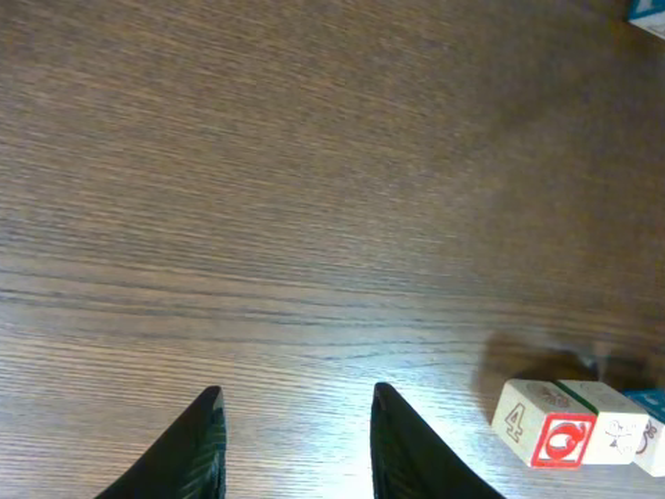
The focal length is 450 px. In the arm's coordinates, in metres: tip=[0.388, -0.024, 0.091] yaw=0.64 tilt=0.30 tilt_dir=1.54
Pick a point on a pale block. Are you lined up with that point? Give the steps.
Pale block: pixel (622, 417)
Spot straight below the gripper: (253, 278)
Error right in the image ≈ 0.175 m
Error up in the image ≈ -0.070 m
Image right, in the arm's axes = (cos(yaw), sin(yaw)) = (cos(0.64), sin(0.64)) = (0.802, 0.597)
Image up, in the arm's axes = (-sin(yaw), cos(yaw)) = (-0.597, 0.802)
Move = error right × image right + error up × image up = 0.175 × (0.802, 0.597) + (-0.070) × (-0.597, 0.802) = (0.182, 0.048) m
Goal = tip + move = (0.388, -0.024) + (0.182, 0.048) = (0.570, 0.024) m
Length of the move = √(0.182² + 0.048²) = 0.188 m
Lined up (within 0.02 m)? 0.188 ≥ 0.02, so no
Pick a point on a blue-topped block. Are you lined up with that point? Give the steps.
Blue-topped block: pixel (662, 406)
Spot straight below the gripper: (253, 278)
Error right in the image ≈ 0.216 m
Error up in the image ≈ -0.078 m
Image right, in the arm's axes = (cos(yaw), sin(yaw)) = (cos(0.64), sin(0.64)) = (0.802, 0.597)
Image up, in the arm's axes = (-sin(yaw), cos(yaw)) = (-0.597, 0.802)
Move = error right × image right + error up × image up = 0.216 × (0.802, 0.597) + (-0.078) × (-0.597, 0.802) = (0.220, 0.066) m
Goal = tip + move = (0.388, -0.024) + (0.220, 0.066) = (0.608, 0.042) m
Length of the move = √(0.220² + 0.066²) = 0.230 m
Lined up (within 0.02 m)? 0.230 ≥ 0.02, so no
